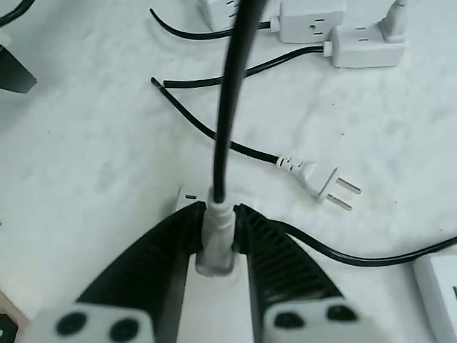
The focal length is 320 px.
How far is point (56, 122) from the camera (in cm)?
25.1
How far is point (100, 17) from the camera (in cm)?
30.7
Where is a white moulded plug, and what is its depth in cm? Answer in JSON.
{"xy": [215, 246], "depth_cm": 12.8}
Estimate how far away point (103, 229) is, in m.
0.205
